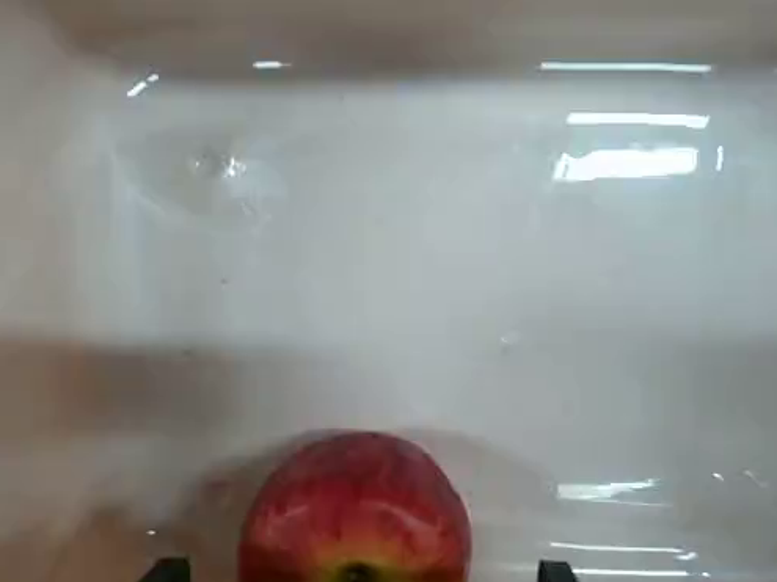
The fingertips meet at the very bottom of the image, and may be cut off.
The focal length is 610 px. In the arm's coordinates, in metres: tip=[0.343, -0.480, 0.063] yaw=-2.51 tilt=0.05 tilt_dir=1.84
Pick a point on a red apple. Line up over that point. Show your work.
Red apple: pixel (357, 531)
Spot straight below the gripper: (368, 566)
Offset right in the picture ≈ -0.003 m
Offset up in the picture ≈ 0.010 m
Picture right, in the arm's axes = (cos(yaw), sin(yaw)) = (cos(-2.51), sin(-2.51)) = (-0.807, -0.590)
Picture up, in the arm's axes = (-sin(yaw), cos(yaw)) = (0.590, -0.807)
Move = offset right · picture right + offset up · picture up = -0.003 · (-0.807, -0.590) + 0.010 · (0.590, -0.807) = (0.008, -0.006) m
New position = tip + move = (0.343, -0.480) + (0.008, -0.006) = (0.351, -0.486) m
Distance to move = √(0.008² + (-0.006)²) = 0.010 m
Lined up already (within 0.02 m)? 0.010 < 0.02, so yes
